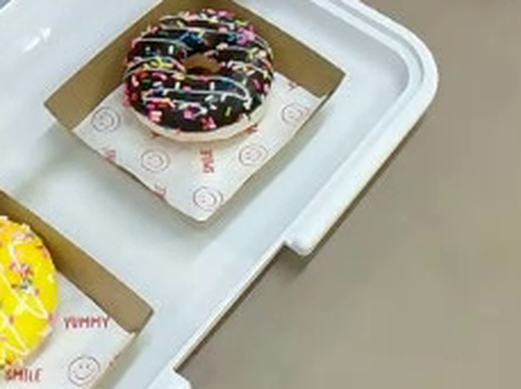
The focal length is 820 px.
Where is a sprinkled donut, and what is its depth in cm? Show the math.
Location: (201, 67)
Opposite edges: (126, 75), (271, 75)
Size in the image = 271 - 126 = 145 px
Actual size ≈ 9.0 cm
Depth = focal length · actual size / size in the image = 820 · 9.0 / 145 = 50.9 cm
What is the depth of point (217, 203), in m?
0.492
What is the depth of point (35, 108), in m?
0.530
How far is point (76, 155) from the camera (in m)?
0.513
